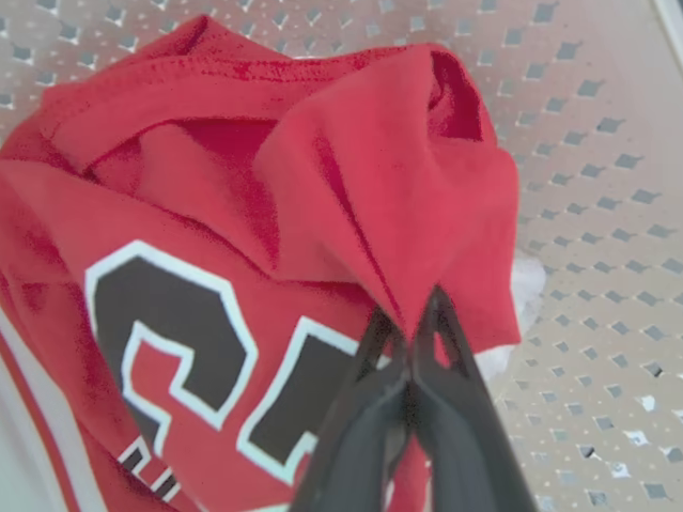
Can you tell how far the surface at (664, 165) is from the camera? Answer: Approx. 115 mm
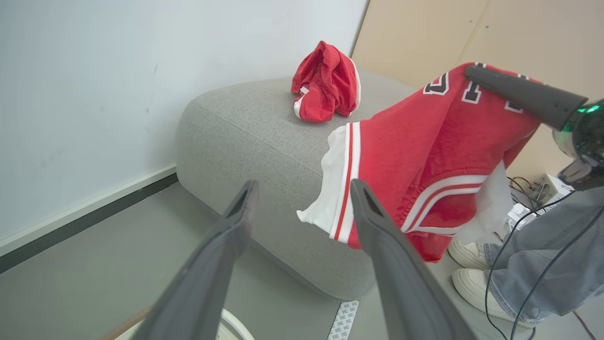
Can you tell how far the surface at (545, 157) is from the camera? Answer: Approx. 1129 mm
